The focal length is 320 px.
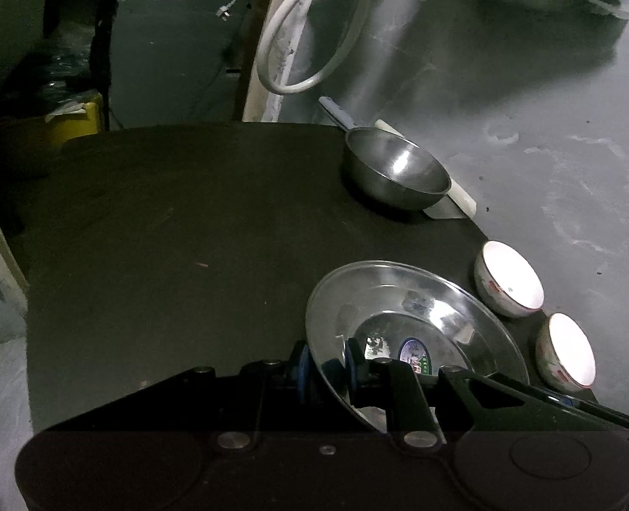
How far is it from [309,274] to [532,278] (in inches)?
9.75

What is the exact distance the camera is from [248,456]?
52 millimetres

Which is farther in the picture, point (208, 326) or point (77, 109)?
point (77, 109)

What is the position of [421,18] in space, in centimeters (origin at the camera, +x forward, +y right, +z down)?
(39.4, 16.7, -39.0)

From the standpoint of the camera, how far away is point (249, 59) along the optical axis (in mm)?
629

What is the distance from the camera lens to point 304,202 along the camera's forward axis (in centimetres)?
31.7

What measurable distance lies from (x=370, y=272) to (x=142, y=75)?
941mm

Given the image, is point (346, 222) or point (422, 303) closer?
point (422, 303)

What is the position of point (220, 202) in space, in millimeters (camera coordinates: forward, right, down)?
(284, -87, -49)

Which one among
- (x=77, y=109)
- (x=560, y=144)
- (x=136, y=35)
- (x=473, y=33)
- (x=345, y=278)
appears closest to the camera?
(x=345, y=278)

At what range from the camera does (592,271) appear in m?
0.261

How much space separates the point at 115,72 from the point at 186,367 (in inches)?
37.42

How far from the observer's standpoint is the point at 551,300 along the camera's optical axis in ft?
1.027

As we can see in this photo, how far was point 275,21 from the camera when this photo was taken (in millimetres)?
396

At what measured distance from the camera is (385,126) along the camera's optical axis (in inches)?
19.38

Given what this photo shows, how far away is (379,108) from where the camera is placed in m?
0.529

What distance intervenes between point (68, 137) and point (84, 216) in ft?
4.540

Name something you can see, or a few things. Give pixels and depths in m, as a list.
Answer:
- dark table (175, 242): 0.239 m
- steel plate (414, 332): 0.218 m
